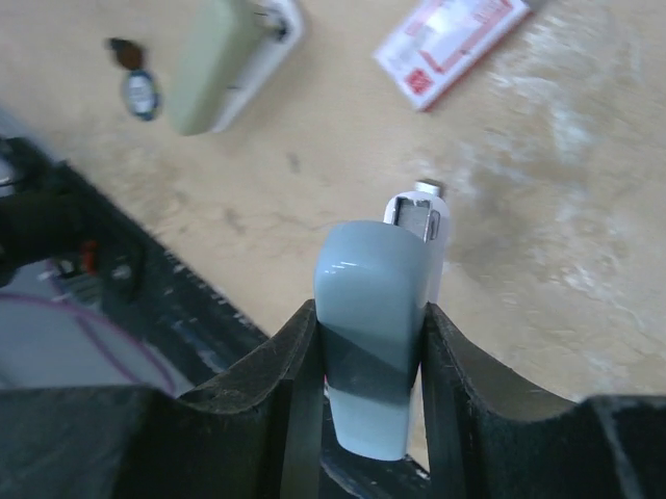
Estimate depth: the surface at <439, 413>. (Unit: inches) Roughly 4.1in from the viewpoint.
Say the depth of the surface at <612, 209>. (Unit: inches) Somewhere near 7.9in.
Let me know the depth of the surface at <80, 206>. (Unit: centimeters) 44.3cm.
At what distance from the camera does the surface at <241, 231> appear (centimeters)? It's roughly 34.7cm from the lens.
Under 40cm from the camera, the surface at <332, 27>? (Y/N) Y
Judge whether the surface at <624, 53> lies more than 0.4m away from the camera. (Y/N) N
